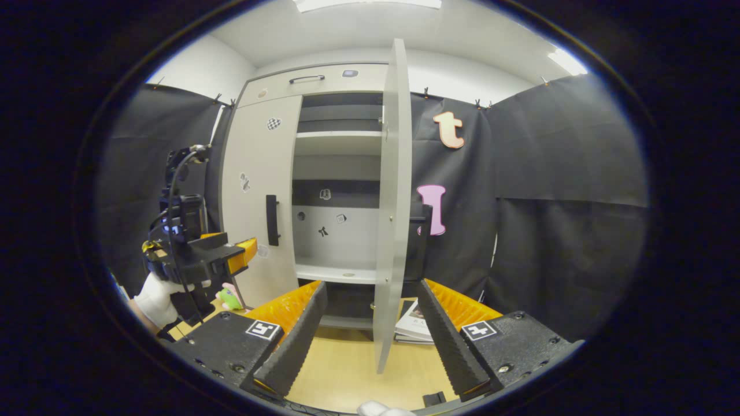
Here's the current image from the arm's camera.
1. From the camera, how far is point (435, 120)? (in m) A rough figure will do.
0.96 meters
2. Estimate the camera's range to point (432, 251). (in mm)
1030 millimeters
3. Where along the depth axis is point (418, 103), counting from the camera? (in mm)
960 millimeters
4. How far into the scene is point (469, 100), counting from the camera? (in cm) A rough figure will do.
96 centimeters
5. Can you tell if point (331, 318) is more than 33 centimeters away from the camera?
yes
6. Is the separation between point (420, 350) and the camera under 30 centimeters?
no
